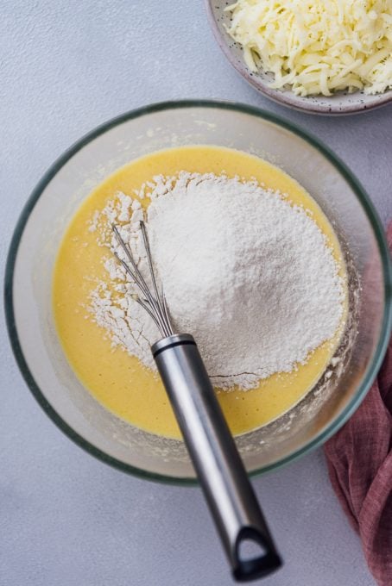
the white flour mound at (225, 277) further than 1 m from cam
nope

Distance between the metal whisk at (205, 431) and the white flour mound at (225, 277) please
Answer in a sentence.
A straight line from the metal whisk at (205, 431) to the white flour mound at (225, 277) would be 0.100 m long.

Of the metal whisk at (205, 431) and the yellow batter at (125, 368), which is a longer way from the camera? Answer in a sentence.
Of the metal whisk at (205, 431) and the yellow batter at (125, 368), the one sitting further away is the yellow batter.

